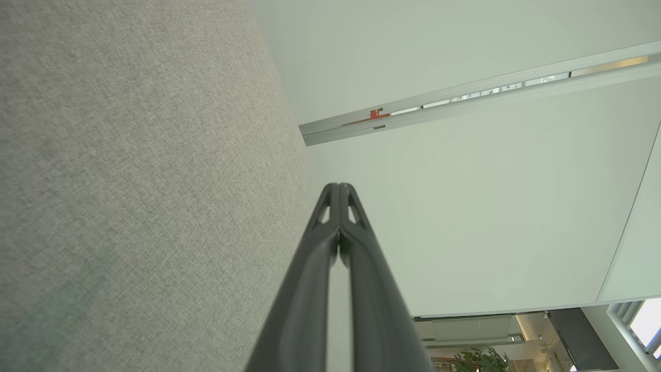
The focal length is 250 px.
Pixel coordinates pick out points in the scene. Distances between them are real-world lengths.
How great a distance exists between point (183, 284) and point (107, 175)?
0.272 feet

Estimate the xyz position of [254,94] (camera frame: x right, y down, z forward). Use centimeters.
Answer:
(-8.9, -9.8, 29.7)

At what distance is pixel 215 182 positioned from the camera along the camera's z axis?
207 mm

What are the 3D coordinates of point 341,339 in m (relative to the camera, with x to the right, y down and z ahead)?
(0.019, 0.274, 0.420)

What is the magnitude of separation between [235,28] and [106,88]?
191mm

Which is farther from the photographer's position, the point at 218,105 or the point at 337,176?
the point at 337,176

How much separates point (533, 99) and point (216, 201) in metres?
0.782

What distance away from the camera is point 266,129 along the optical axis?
30.6 centimetres

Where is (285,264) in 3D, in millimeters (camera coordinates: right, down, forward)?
(-51, 100, 287)

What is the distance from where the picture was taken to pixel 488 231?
33.54 inches

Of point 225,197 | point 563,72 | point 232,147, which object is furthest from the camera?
point 563,72

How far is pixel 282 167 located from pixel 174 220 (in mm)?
172

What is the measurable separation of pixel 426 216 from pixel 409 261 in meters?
0.224

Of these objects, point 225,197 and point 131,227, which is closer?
point 131,227

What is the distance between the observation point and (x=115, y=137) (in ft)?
0.459

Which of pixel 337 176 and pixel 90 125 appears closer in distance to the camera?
pixel 90 125

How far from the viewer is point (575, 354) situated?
2.609m

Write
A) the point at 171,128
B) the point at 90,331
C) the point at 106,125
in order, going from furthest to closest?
the point at 171,128 > the point at 106,125 > the point at 90,331

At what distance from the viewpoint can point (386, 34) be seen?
1.995 ft

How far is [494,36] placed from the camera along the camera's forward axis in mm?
576

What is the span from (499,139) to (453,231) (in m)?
0.346

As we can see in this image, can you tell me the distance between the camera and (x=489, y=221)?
831 millimetres

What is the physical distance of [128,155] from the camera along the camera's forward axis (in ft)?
0.476
